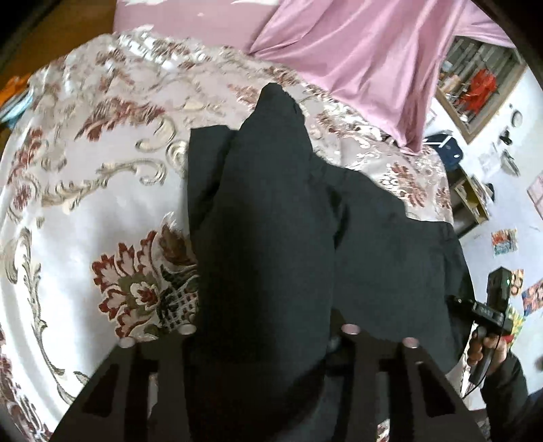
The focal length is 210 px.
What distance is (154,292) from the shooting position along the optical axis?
124mm

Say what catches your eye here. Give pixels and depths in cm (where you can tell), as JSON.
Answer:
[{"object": "pink sheet", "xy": [367, 51]}, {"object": "floral satin bedspread", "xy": [85, 177]}, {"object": "large black garment", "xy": [268, 218], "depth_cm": 10.1}]

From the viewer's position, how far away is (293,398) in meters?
0.064

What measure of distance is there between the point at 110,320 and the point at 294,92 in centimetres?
70.6

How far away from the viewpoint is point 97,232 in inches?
4.64

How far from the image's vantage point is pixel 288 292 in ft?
0.288

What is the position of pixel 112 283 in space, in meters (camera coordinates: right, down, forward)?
(-0.106, 0.032, 0.112)

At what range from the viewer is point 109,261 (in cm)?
11.6

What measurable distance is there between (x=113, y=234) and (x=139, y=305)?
0.055 m

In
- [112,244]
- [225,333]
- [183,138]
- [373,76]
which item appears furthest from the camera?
[373,76]

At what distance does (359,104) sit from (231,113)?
0.996 meters

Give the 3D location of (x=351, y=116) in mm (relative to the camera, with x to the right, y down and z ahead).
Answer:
(370, -529, 771)

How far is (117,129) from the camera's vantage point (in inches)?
6.91

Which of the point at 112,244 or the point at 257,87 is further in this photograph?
the point at 257,87

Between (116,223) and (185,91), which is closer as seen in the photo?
(116,223)

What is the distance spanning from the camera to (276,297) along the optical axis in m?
0.085

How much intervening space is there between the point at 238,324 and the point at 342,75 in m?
1.236

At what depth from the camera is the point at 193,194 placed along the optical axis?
0.147 metres
